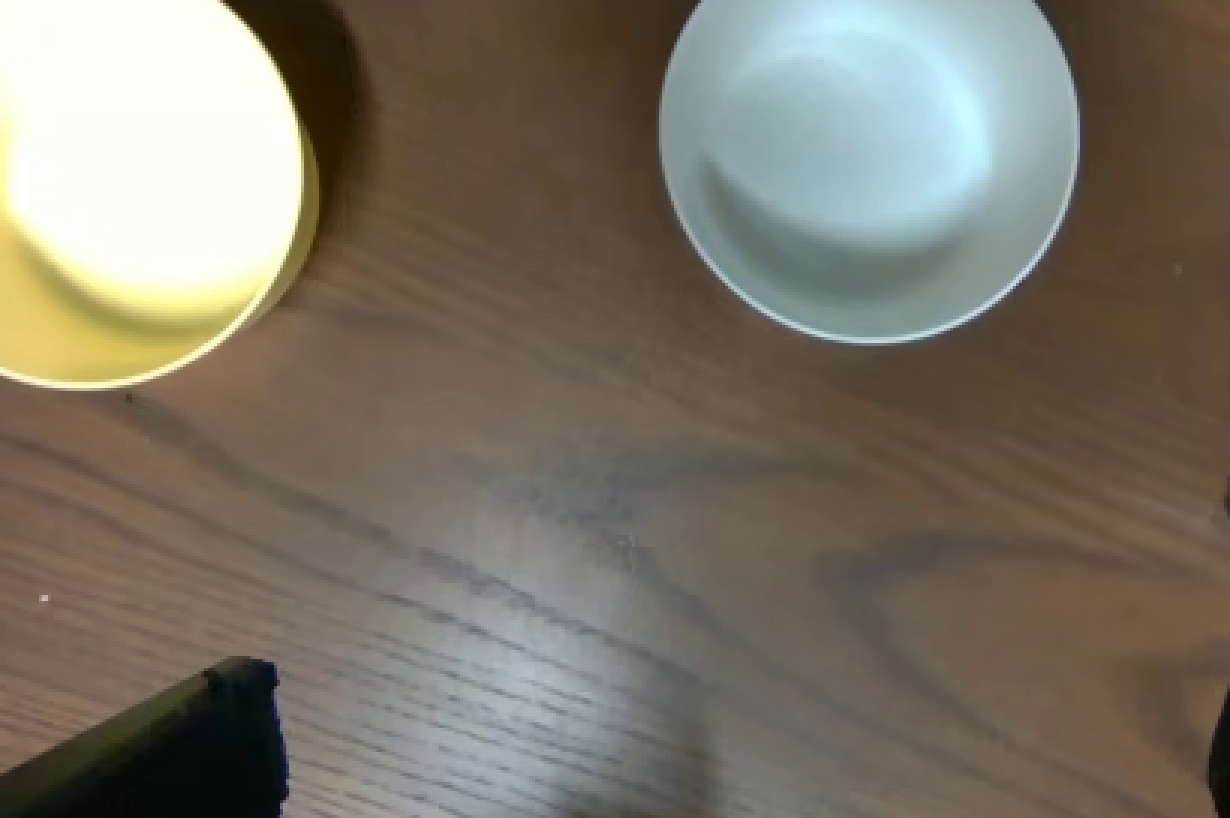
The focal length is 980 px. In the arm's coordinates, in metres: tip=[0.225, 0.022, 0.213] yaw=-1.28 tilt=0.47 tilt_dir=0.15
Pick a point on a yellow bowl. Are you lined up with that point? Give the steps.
Yellow bowl: pixel (82, 160)
Where the gripper would land: (680, 480)
Error right in the picture ≈ -0.188 m
Error up in the picture ≈ 0.100 m
Picture right, in the arm's axes = (cos(yaw), sin(yaw)) = (cos(-1.28), sin(-1.28)) = (0.287, -0.958)
Picture up, in the arm's axes = (-sin(yaw), cos(yaw)) = (0.958, 0.287)
Move = error right * picture right + error up * picture up = -0.188 * (0.287, -0.958) + 0.100 * (0.958, 0.287) = (0.042, 0.209) m
New position = tip + move = (0.225, 0.022) + (0.042, 0.209) = (0.267, 0.231) m
Length of the move = sqrt(0.042^2 + 0.209^2) = 0.213 m
Lined up (within 0.02 m)? 0.213 >= 0.02, so no
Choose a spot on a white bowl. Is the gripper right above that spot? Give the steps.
White bowl: pixel (870, 142)
Where the gripper would land: (680, 480)
Error right in the picture ≈ 0.061 m
Error up in the picture ≈ 0.111 m
Picture right, in the arm's axes = (cos(yaw), sin(yaw)) = (cos(-1.28), sin(-1.28)) = (0.287, -0.958)
Picture up, in the arm's axes = (-sin(yaw), cos(yaw)) = (0.958, 0.287)
Move = error right * picture right + error up * picture up = 0.061 * (0.287, -0.958) + 0.111 * (0.958, 0.287) = (0.124, -0.027) m
New position = tip + move = (0.225, 0.022) + (0.124, -0.027) = (0.349, -0.005) m
Length of the move = sqrt(0.124^2 + (-0.027)^2) = 0.127 m
Lined up (within 0.02 m)? 0.127 >= 0.02, so no
